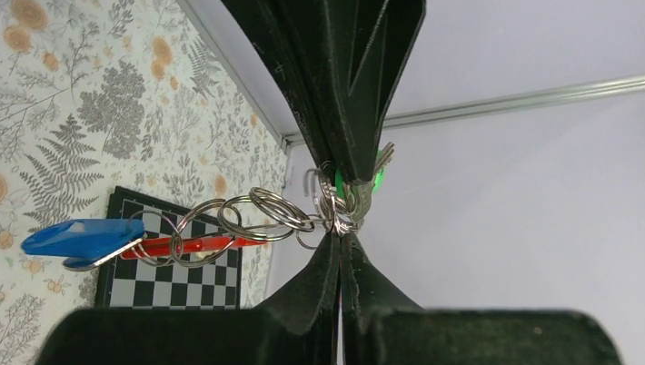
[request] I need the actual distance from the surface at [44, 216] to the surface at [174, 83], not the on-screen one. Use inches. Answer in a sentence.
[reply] The segment joining the surface at [44, 216] and the surface at [174, 83] has a length of 13 in.
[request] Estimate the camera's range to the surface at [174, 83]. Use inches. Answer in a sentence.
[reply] In this image, the depth of the surface at [174, 83] is roughly 28 in.
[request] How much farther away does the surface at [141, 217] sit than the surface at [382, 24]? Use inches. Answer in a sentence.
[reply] The distance from the camera to the surface at [141, 217] exceeds that to the surface at [382, 24] by 16 in.
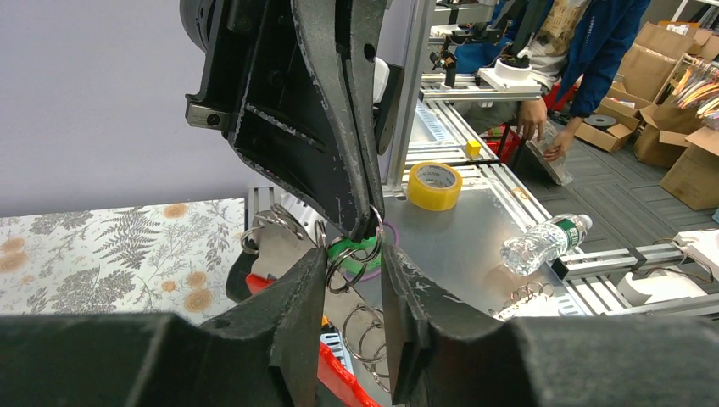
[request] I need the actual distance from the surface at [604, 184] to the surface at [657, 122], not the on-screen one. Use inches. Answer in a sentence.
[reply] The segment joining the surface at [604, 184] and the surface at [657, 122] has a length of 29 in.
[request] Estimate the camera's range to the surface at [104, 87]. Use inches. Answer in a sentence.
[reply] In this image, the depth of the surface at [104, 87] is roughly 22 in.
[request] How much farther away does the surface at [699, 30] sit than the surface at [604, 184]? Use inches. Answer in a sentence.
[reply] The distance from the camera to the surface at [699, 30] exceeds that to the surface at [604, 184] by 17 in.
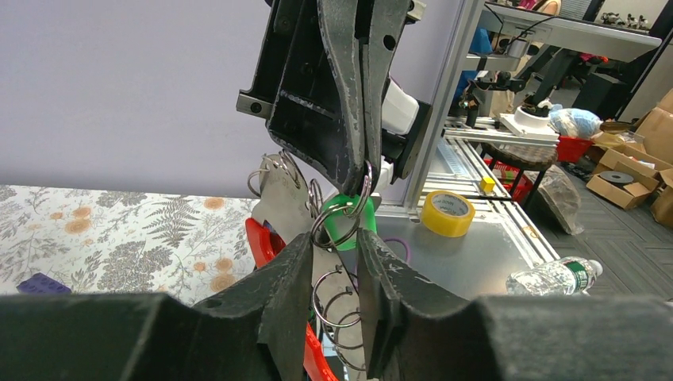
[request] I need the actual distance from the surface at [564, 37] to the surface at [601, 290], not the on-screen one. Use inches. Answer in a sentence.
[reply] The segment joining the surface at [564, 37] and the surface at [601, 290] has a length of 66 in.
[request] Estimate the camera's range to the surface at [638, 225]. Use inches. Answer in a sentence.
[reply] In this image, the depth of the surface at [638, 225] is roughly 94 in.
